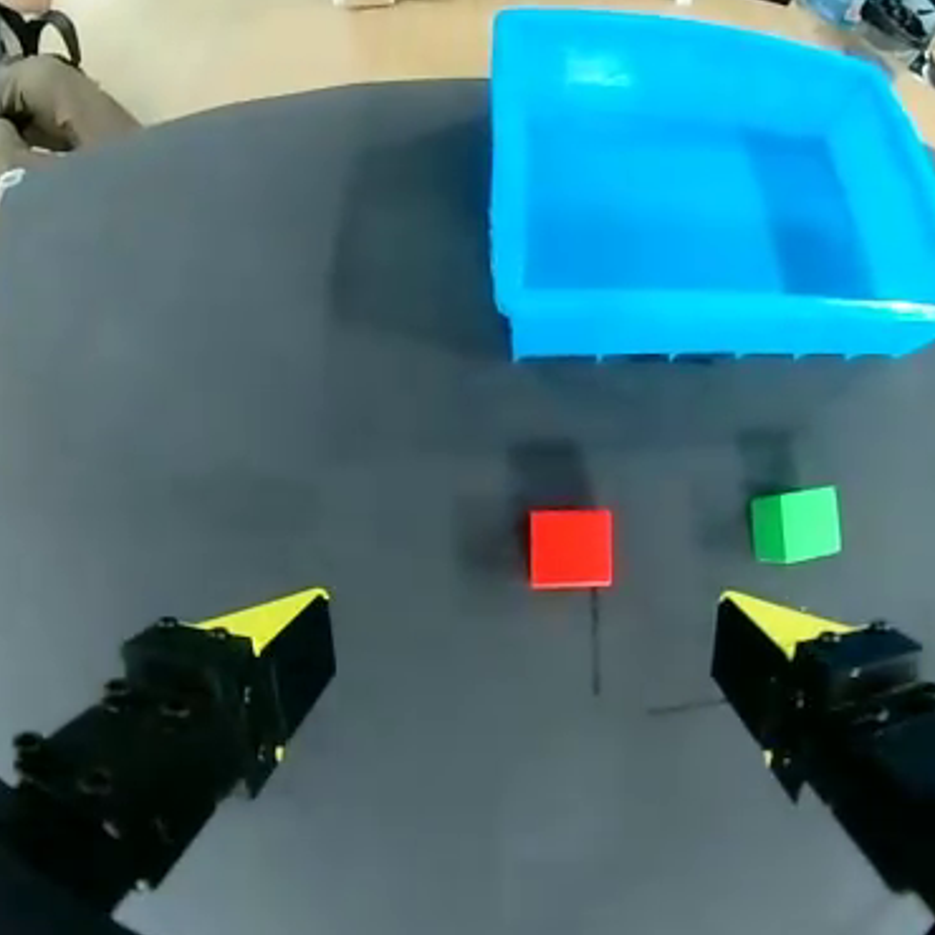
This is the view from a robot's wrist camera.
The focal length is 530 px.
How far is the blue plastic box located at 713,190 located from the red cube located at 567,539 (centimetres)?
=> 20.0 cm.
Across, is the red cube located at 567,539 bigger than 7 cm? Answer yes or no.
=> No.
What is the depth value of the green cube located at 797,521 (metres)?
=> 0.196 m.
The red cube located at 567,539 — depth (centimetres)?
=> 19.4 cm.
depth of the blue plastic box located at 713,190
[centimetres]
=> 26.0 cm.
